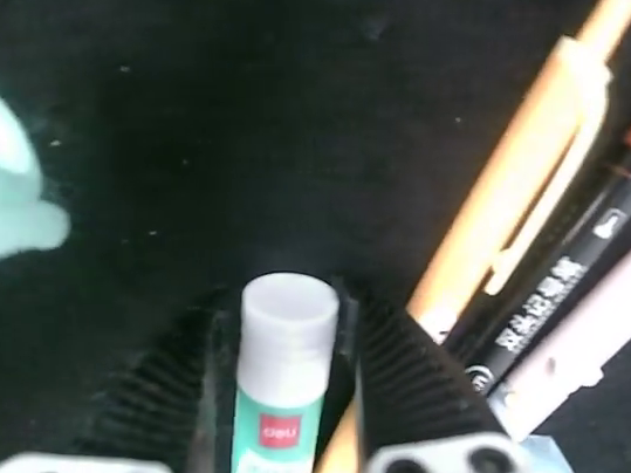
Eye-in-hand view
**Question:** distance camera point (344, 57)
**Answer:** Roughly 3.7 inches.

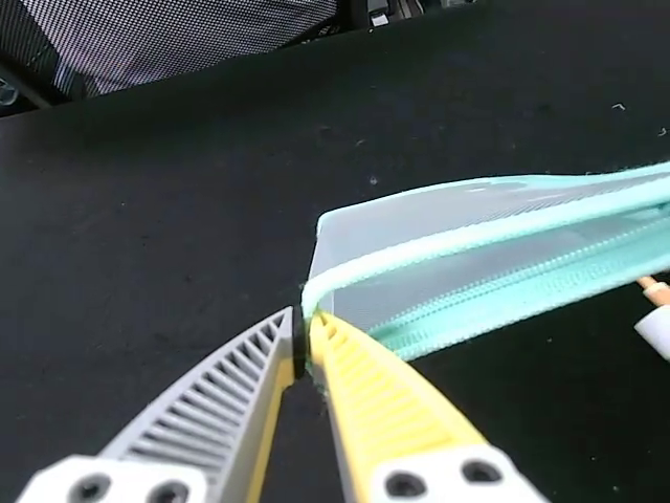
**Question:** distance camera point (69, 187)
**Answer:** Roughly 19.3 inches.

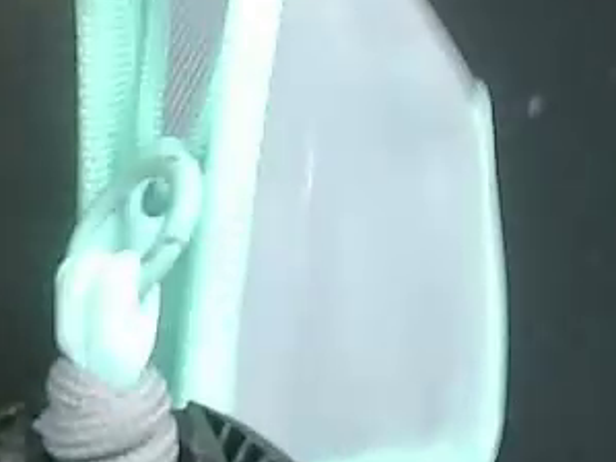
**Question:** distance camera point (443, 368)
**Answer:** Roughly 11.9 inches.

